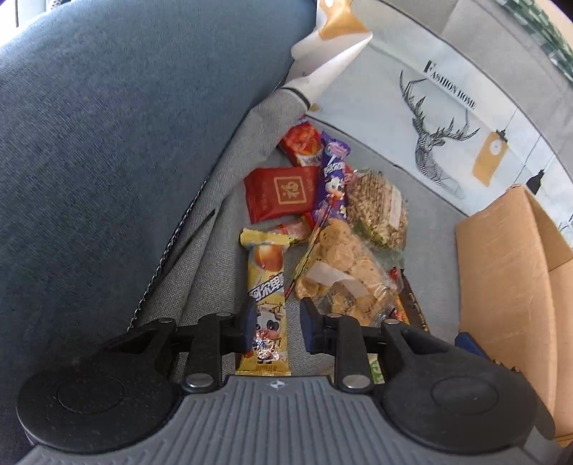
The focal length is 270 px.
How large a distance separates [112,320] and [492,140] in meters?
0.63

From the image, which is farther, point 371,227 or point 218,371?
point 371,227

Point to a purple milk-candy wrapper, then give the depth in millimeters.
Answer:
(333, 179), 251 millimeters

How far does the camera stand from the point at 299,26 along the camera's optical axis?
239 millimetres

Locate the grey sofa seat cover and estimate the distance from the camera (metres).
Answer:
(426, 222), 0.322 metres

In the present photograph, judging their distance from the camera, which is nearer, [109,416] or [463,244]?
[109,416]

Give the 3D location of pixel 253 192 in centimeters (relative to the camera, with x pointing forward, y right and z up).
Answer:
(24.9, -2.5, 4.4)

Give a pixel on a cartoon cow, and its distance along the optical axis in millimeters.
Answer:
[270, 325], 181 millimeters

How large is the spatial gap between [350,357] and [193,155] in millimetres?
126

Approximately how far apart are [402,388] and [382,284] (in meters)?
0.16

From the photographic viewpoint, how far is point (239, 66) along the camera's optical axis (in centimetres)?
15.5

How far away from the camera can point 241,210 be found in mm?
235

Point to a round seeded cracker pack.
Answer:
[380, 211]

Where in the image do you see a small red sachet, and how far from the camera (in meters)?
(303, 143), 0.297 meters

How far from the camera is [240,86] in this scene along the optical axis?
0.540ft

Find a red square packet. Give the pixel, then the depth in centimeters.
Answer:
[283,193], 25.0 centimeters

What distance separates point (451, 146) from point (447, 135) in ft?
0.08

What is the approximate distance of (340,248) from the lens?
20.7cm

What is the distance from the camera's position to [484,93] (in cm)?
33.6

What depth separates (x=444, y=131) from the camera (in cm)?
40.1

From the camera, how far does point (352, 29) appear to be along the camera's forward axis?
0.21 m

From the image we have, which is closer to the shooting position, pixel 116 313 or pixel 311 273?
pixel 116 313

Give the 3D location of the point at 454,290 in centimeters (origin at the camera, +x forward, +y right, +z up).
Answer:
(28.6, 22.7, -6.7)
